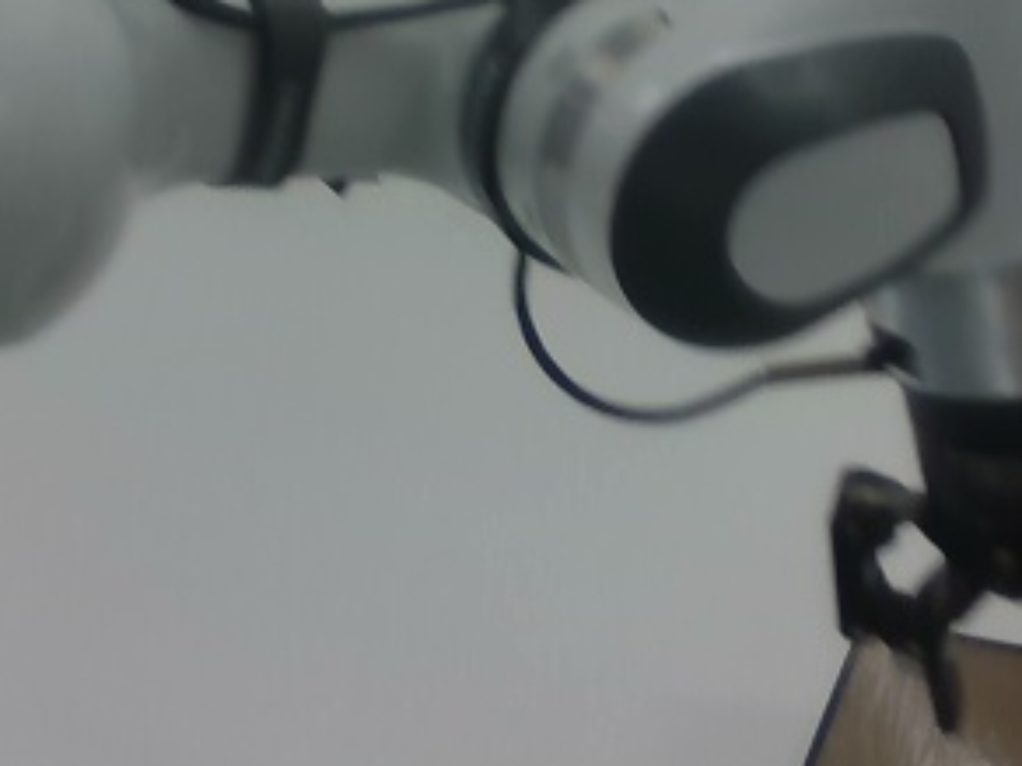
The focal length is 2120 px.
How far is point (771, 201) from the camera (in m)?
0.559
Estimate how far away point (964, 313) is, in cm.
62.8
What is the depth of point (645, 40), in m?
0.581
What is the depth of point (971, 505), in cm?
67.5
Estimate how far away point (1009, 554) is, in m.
0.698
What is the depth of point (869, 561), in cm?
72.9
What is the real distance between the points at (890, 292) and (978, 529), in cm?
11.4
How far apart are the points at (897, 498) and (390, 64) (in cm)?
23.9
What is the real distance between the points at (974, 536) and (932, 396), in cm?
6.8
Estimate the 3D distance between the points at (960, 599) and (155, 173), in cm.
31.7
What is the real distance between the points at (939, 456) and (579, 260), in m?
0.160
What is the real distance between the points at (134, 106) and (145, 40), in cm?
4.1
